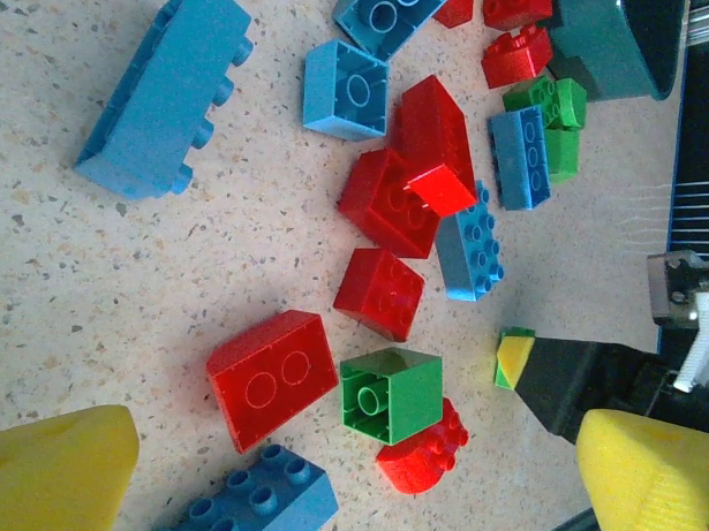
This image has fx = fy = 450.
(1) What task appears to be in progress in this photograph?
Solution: Picking up toy bricks with robotic grippers.
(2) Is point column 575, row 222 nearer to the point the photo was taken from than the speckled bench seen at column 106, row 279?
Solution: No
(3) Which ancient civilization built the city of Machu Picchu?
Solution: The Inca civilization built Machu Picchu in the fifteenth century.
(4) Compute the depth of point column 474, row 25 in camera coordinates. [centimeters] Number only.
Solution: 28.1
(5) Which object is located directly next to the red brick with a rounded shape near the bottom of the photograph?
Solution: A green brick lies directly next to the rounded red brick.
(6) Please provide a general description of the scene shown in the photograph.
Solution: Red, blue and green toy building bricks are scattered across a pale, speckled surface. Yellow gripper fingertips appear at the lower left and lower right edges, and another dark mechanism with a yellow tip is visible on the right. A dark teal container stands near the upper right corner.
